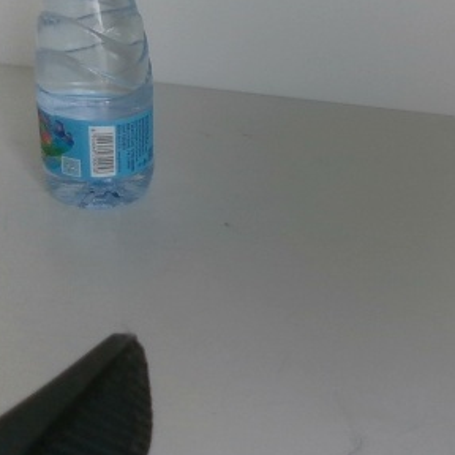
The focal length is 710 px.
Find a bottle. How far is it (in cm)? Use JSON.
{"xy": [94, 62], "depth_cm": 40.3}
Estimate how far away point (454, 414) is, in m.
0.325
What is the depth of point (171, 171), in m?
0.504
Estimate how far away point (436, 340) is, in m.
0.371
